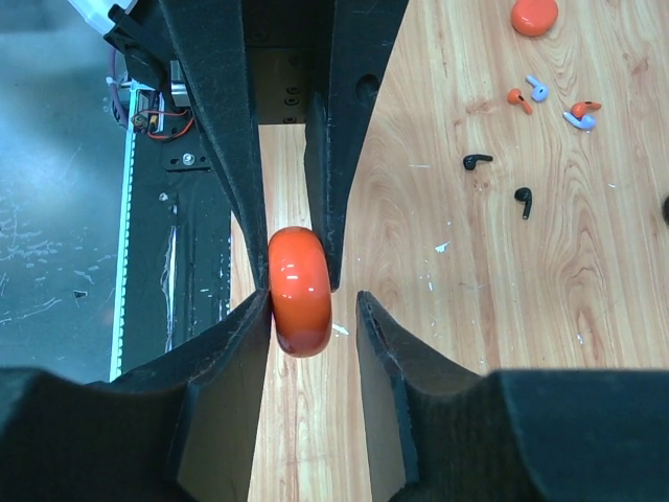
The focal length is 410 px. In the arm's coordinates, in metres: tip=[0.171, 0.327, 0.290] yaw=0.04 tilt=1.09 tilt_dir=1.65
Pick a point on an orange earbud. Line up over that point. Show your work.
Orange earbud: pixel (514, 98)
Where the gripper would land: (313, 301)
Gap right in the image ~ 0.193 m
Gap up in the image ~ 0.245 m
Image right, in the arm's axes = (cos(yaw), sin(yaw)) = (cos(0.04), sin(0.04)) = (0.999, 0.040)
Image up, in the arm's axes = (-sin(yaw), cos(yaw)) = (-0.040, 0.999)
Move = gap right * image right + gap up * image up = 0.193 * (0.999, 0.040) + 0.245 * (-0.040, 0.999) = (0.183, 0.252) m
Target = tip + move = (0.171, 0.327) + (0.183, 0.252) = (0.354, 0.579) m
Length of the move = sqrt(0.183**2 + 0.252**2) = 0.311 m
Lined up before moving (within 0.02 m)? 0.311 >= 0.02, so no
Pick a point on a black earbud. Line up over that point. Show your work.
Black earbud: pixel (524, 194)
Where the gripper would land: (313, 301)
Gap right in the image ~ 0.194 m
Gap up in the image ~ 0.136 m
Image right, in the arm's axes = (cos(yaw), sin(yaw)) = (cos(0.04), sin(0.04)) = (0.999, 0.040)
Image up, in the arm's axes = (-sin(yaw), cos(yaw)) = (-0.040, 0.999)
Move = gap right * image right + gap up * image up = 0.194 * (0.999, 0.040) + 0.136 * (-0.040, 0.999) = (0.188, 0.144) m
Target = tip + move = (0.171, 0.327) + (0.188, 0.144) = (0.359, 0.471) m
Length of the move = sqrt(0.188**2 + 0.144**2) = 0.237 m
Lined up before moving (within 0.02 m)? 0.237 >= 0.02, so no
